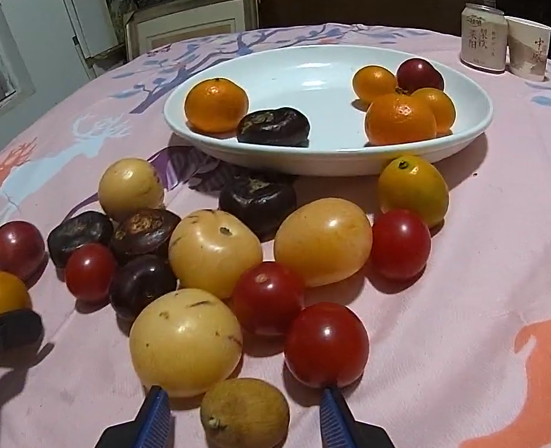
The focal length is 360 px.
Relative to the camera, the spot at pixel column 7, row 64 sits at a depth of 42.3in.
When the spot at pixel column 204, row 296 and the spot at pixel column 372, row 180 are compared by camera distance, the farther is the spot at pixel column 372, row 180.
In this image, the depth of the spot at pixel column 310, row 360 is roughly 4.3in.
Measured from the camera, the spot at pixel column 515, row 87 is 14.1in away.
The spot at pixel column 392, row 429 lies at roughly 4.1in from the camera.
The camera's distance to the spot at pixel column 158, row 419 comes out to 3.7in.
